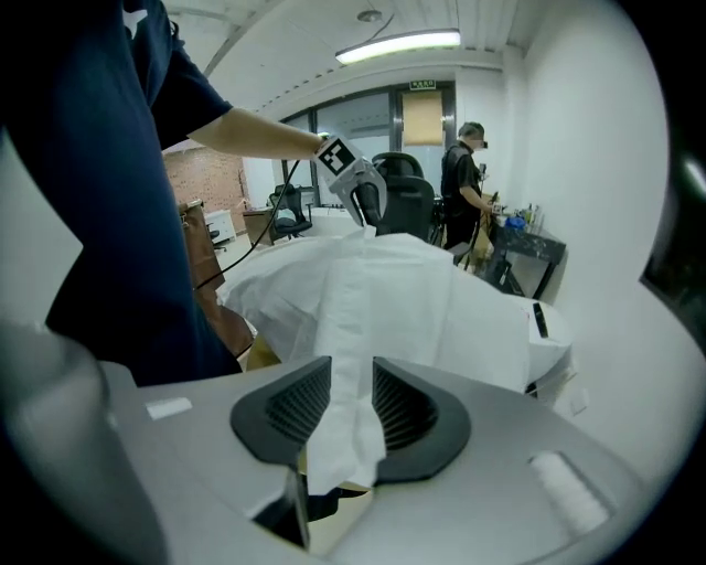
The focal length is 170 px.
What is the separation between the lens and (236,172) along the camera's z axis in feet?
11.109

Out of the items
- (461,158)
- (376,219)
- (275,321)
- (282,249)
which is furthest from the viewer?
(461,158)

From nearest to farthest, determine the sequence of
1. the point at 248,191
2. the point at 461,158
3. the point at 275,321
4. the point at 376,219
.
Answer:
the point at 275,321 → the point at 376,219 → the point at 461,158 → the point at 248,191

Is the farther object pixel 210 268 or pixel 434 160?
pixel 434 160

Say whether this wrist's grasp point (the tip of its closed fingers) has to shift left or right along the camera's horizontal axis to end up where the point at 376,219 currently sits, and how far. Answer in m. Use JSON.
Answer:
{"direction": "right", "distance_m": 0.060}

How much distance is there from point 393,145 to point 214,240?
4020mm

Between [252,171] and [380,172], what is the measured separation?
4369 mm

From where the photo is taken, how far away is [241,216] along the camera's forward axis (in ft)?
12.288

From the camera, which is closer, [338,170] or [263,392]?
[263,392]

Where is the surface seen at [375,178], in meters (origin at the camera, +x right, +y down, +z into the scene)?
(0.045, -0.208, 0.319)

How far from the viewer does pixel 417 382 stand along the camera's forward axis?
6.9 centimetres

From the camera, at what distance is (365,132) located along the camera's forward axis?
2.215 meters

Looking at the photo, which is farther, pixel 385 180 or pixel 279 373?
pixel 385 180

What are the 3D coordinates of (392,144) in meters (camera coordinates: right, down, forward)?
(0.582, -2.032, 2.116)

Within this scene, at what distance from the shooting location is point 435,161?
78.22 inches

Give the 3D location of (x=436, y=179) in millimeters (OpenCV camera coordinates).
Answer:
(1211, -1441, 2106)

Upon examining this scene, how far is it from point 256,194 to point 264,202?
364 millimetres

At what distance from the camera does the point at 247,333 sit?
0.895 metres

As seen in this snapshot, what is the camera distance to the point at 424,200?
57.6cm

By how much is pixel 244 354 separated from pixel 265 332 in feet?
3.010

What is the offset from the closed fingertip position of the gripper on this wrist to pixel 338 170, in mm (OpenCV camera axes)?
(-23, -254, 176)

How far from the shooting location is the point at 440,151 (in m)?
1.877

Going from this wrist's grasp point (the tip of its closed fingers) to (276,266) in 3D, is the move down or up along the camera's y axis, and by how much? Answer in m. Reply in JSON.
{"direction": "up", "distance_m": 0.072}

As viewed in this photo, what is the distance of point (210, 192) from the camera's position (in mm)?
2998

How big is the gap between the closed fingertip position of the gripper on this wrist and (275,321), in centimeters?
16.9

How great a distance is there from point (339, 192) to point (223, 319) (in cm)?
88.4

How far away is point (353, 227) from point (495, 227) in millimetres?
1785
